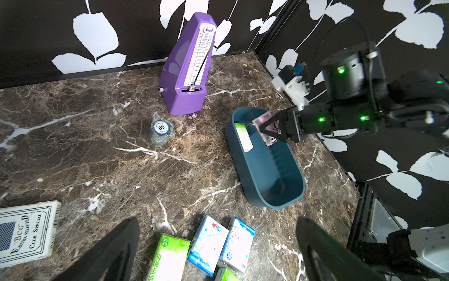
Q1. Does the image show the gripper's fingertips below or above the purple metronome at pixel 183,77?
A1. The gripper's fingertips appear below the purple metronome at pixel 183,77 in the image.

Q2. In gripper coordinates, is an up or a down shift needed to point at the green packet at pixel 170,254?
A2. It's down.

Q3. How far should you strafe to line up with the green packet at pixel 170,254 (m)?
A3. Looks like 0.080 m left.

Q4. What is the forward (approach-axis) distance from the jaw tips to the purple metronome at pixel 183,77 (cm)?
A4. Still 29.3 cm.

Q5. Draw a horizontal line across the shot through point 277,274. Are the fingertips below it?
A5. No.

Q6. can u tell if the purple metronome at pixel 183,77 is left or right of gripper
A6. Going by the photo, left.

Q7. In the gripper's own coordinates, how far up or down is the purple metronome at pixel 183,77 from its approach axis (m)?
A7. The gripper should go 0.040 m up.

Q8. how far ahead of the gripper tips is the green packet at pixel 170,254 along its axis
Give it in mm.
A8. Close to 83 mm.

